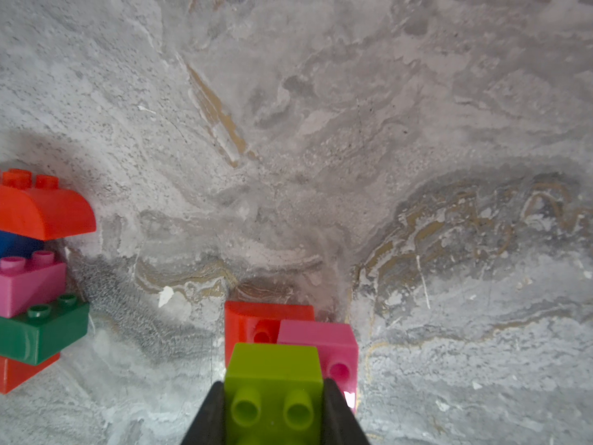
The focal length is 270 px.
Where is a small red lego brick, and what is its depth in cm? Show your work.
Pixel: (45, 212)
Endpoints: (18, 233), (31, 173)
Apparent span = √((31 - 18)² + (233 - 173)²) = 61 px
True span ≈ 3.0 cm
Depth = focal length × true span / apparent span = 270 × 3.0 / 61 = 13.3 cm
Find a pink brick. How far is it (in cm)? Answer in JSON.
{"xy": [1, 289], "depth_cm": 13.1}
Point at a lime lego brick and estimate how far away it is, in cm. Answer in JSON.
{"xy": [273, 382], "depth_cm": 8.1}
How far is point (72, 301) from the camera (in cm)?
15.2
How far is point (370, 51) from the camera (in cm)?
12.7
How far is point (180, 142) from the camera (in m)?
0.143
